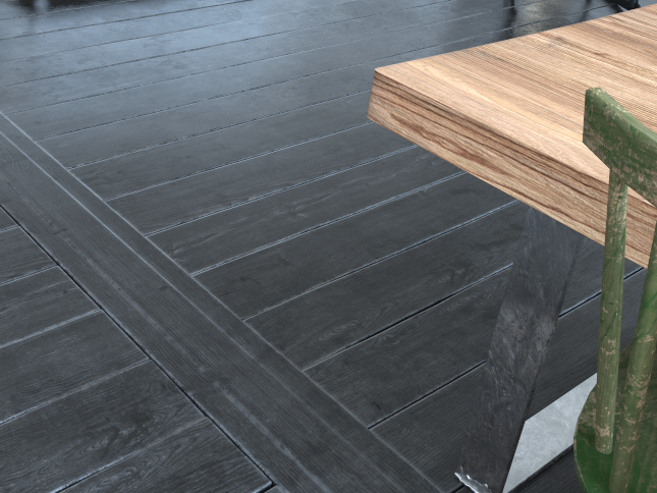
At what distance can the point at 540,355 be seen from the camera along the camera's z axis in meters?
1.31

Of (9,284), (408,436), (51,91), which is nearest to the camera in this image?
(408,436)

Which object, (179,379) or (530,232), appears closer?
(530,232)

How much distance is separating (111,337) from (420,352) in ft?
1.92

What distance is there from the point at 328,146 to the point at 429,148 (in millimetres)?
1471

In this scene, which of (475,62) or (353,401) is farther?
(353,401)

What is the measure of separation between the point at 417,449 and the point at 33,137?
4.30 feet

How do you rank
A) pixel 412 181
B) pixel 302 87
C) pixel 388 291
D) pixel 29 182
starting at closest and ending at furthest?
pixel 388 291 → pixel 29 182 → pixel 412 181 → pixel 302 87

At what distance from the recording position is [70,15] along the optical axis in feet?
10.0

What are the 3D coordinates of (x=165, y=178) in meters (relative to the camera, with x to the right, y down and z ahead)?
(-0.40, -0.17, 2.18)

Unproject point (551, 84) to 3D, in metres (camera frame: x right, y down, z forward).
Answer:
(0.26, -0.19, 1.06)

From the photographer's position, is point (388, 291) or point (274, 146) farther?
point (274, 146)

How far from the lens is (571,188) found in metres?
0.88

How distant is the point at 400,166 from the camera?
7.91ft

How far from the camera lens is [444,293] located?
194 cm

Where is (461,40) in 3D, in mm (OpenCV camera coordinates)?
(500, -774, 3356)

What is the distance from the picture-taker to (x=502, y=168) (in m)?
0.93

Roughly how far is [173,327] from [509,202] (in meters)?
1.01

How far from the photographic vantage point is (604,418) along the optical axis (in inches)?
36.5

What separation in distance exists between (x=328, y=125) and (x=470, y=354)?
3.27ft

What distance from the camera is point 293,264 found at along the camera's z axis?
76.9 inches

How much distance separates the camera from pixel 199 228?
2014 millimetres

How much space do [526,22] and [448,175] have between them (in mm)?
1505
